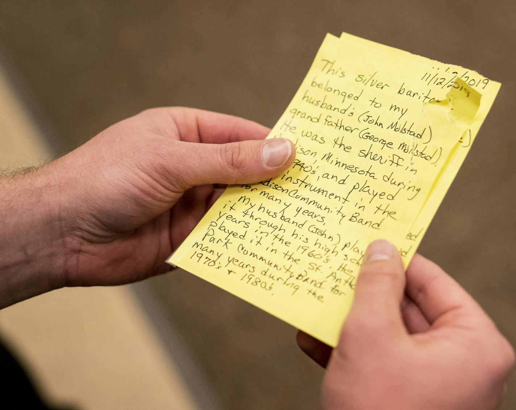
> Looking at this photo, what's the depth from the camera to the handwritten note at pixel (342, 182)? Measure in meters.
0.323
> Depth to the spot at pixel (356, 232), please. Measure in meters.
0.309
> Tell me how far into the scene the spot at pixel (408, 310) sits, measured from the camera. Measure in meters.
0.311
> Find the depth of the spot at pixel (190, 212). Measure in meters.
0.397
